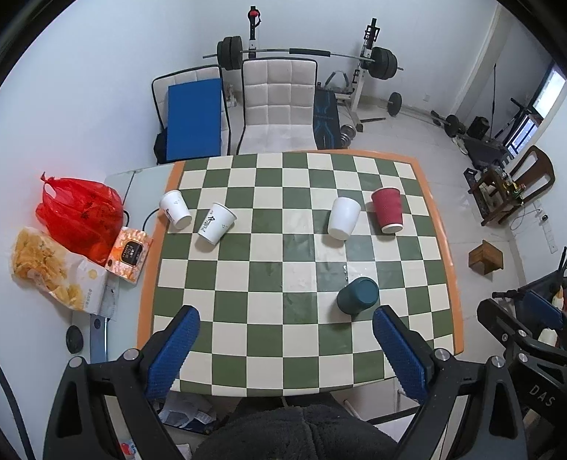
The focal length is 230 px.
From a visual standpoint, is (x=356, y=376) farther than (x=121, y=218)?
No

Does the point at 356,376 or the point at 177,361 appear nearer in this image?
the point at 177,361

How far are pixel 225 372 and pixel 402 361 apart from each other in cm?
46.3

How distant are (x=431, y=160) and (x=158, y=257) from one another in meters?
2.335

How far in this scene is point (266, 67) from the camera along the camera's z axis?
953 millimetres

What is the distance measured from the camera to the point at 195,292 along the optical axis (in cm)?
49.8

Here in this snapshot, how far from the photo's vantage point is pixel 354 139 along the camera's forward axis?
185.0cm

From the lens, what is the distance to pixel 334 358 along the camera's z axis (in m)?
0.436

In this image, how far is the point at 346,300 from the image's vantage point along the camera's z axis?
44.4cm

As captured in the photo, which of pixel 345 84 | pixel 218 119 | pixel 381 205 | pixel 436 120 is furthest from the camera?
pixel 436 120

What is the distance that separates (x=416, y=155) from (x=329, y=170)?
1712 millimetres

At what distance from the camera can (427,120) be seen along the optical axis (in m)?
2.193

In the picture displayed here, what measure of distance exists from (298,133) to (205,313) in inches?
42.61

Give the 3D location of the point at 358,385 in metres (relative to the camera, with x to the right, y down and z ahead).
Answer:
(0.171, 0.352, 0.404)

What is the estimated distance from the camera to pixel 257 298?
1.634ft

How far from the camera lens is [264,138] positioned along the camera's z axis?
1.180 m

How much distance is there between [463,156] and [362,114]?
132.7 cm

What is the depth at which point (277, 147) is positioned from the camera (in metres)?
1.152

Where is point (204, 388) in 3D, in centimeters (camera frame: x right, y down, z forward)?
(-18.0, 35.3, 39.1)

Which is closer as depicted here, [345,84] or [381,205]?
[381,205]

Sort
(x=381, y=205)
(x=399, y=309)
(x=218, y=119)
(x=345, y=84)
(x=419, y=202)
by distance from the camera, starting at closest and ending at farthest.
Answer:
(x=399, y=309) → (x=381, y=205) → (x=419, y=202) → (x=218, y=119) → (x=345, y=84)

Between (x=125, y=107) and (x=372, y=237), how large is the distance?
112.9cm

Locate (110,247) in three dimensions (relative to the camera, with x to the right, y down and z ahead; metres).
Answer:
(-0.497, 0.041, 0.506)
